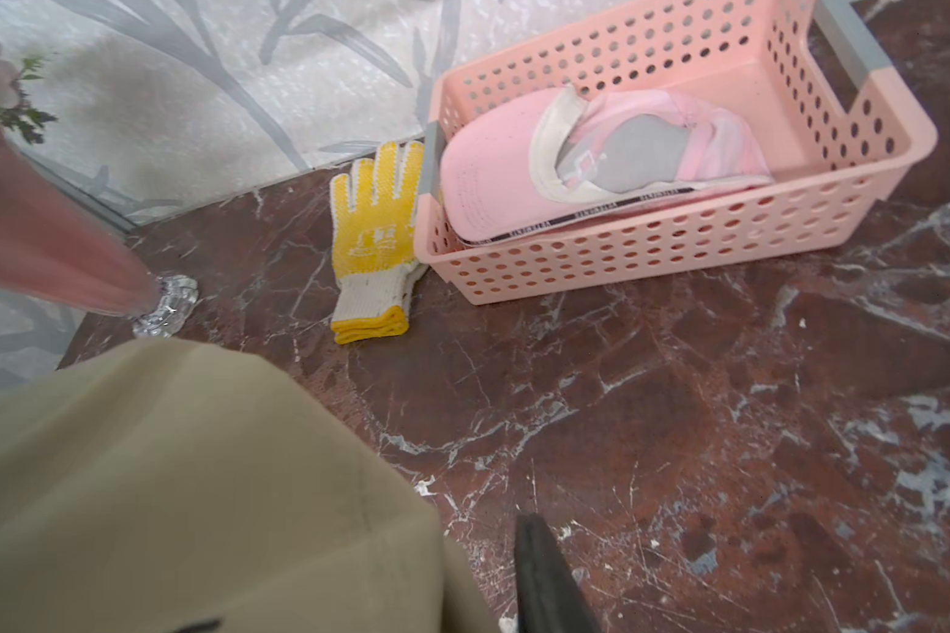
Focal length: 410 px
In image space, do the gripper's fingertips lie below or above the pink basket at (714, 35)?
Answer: below
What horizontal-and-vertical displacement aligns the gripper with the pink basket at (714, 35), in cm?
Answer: right: 20.3 cm; up: 11.5 cm
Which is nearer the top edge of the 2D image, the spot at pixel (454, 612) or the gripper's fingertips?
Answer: the gripper's fingertips
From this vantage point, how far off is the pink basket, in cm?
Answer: 35.4 cm
